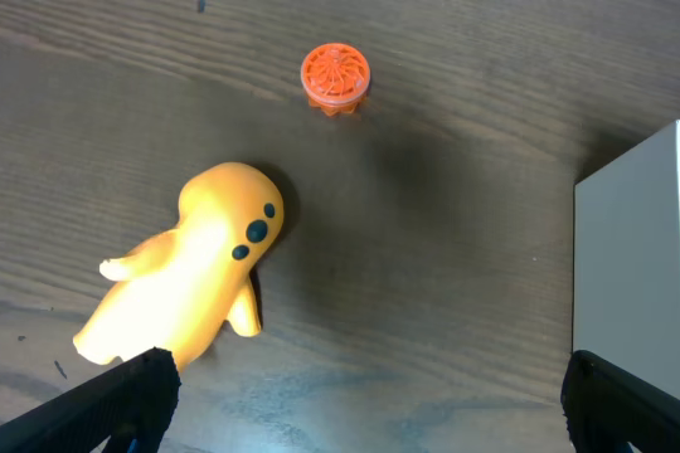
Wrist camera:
Prompt: With respect to the yellow figure toy, does a leftward slide of the gripper in the camera image move it away from it or toward it?
1: toward it 2: away from it
Response: 1

Prompt: If this photo were turned upside down, which would then appear higher in it: the yellow figure toy or the small round orange ridged cap at (334,71)?
1: the small round orange ridged cap 2: the yellow figure toy
Response: 2

Prompt: If the arm is centered on the yellow figure toy and needs to be centered on the small round orange ridged cap at (334,71), does it move right or left in the camera view?
1: right 2: left
Response: 1

